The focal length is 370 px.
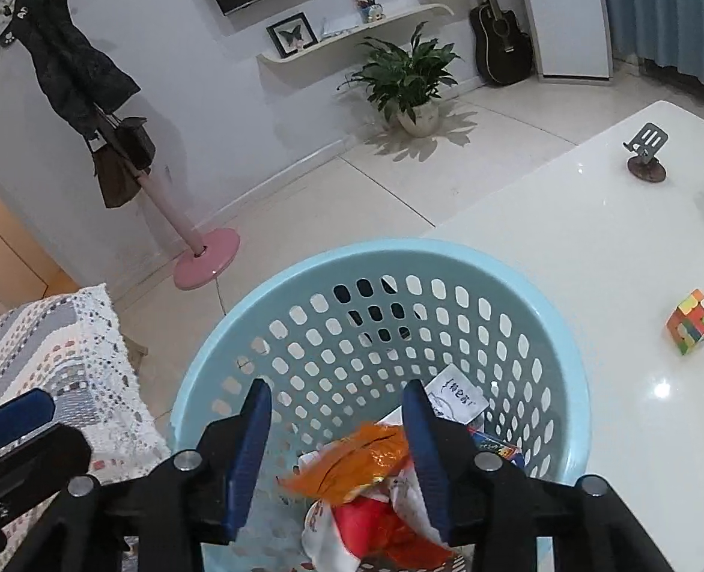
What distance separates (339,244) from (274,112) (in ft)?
2.509

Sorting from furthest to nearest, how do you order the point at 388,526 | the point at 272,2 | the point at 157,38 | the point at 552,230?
the point at 272,2
the point at 157,38
the point at 552,230
the point at 388,526

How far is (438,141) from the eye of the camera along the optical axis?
1.599 m

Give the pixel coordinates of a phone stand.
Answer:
(647, 152)

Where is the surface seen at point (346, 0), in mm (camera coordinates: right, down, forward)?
(-13, -1344, 1361)

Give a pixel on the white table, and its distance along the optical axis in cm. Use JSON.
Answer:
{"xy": [610, 248], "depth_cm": 48.3}

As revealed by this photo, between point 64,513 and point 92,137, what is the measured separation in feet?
4.463

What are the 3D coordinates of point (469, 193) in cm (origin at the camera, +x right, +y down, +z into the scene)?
(43.4, -34.3, 129.4)

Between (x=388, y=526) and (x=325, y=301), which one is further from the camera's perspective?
(x=325, y=301)

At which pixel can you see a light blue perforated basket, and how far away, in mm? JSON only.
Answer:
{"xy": [551, 321], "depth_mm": 185}

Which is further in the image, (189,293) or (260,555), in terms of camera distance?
(189,293)

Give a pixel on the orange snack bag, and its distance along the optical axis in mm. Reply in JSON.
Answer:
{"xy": [352, 464], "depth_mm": 230}

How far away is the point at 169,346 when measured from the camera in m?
1.314

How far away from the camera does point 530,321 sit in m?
0.198

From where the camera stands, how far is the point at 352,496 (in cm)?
22.3

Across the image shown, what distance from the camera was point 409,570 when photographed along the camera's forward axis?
241 millimetres

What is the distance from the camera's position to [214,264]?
1.507 m

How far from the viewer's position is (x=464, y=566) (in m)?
0.185

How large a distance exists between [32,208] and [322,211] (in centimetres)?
142.7

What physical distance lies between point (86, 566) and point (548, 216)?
68.4 centimetres

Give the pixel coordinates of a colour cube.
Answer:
[692,321]

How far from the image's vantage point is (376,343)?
0.343m
